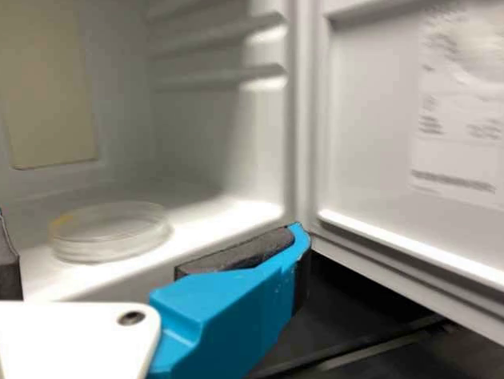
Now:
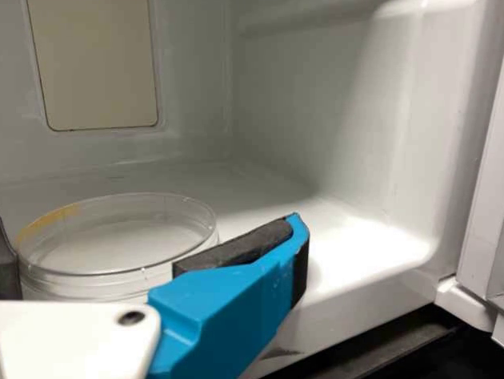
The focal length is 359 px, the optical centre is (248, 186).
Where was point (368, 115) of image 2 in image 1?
[243, 143]
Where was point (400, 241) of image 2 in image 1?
[267, 209]
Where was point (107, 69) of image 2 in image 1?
[56, 119]
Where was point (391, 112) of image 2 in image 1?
[254, 140]
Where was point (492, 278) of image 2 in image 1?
[309, 219]
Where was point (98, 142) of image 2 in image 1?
[51, 174]
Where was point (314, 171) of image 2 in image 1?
[218, 179]
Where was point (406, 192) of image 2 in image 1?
[266, 183]
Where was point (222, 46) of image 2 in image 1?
[143, 98]
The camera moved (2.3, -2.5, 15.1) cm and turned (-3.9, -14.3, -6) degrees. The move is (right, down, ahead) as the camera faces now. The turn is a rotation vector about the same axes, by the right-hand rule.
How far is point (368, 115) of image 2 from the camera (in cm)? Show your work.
In image 1: (243, 143)
Lens distortion: small
With the camera's turn undone = (243, 143) rotated by (3.9, 14.3, 6) degrees = (341, 121)
Shift in x = 341 - 368 = -27 px
Pixels from centre = 341 - 248 = 93 px
Depth = (focal length × move right - pixels from centre × move ahead) / shift = (359 × 2.3 - 93 × 15.1) / (-27) = (825.7 - 1404.3) / (-27) = -578.6 / (-27) = 21.4 cm
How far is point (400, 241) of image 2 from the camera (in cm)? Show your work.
In image 1: (267, 209)
Lens distortion: small
With the camera's turn undone = (267, 209) rotated by (3.9, 14.3, 6) degrees = (358, 192)
Shift in y = 192 - 241 = -49 px
Pixels from centre = 192 - 186 = 6 px
Depth = (focal length × move down - pixels from centre × move ahead) / shift = (359 × (-2.5) - 6 × 15.1) / (-49) = (-897.5 - 90.6) / (-49) = -988.1 / (-49) = 20.2 cm
